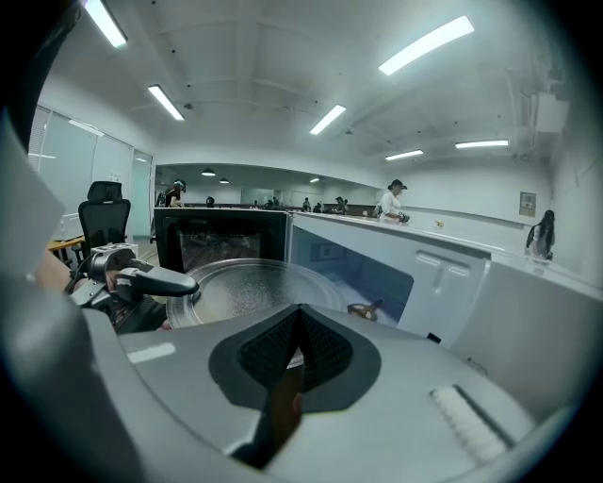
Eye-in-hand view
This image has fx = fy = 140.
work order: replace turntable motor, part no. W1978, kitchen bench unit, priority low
<question>Depth of the plate seen at [250, 286] from the viewer (m)? Digits only.</question>
<answer>0.18</answer>
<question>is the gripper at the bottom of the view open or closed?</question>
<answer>closed, or nearly so</answer>
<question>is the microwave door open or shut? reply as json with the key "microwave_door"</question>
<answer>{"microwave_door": "open"}</answer>
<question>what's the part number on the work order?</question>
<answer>W1978</answer>
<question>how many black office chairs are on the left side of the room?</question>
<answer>just one</answer>
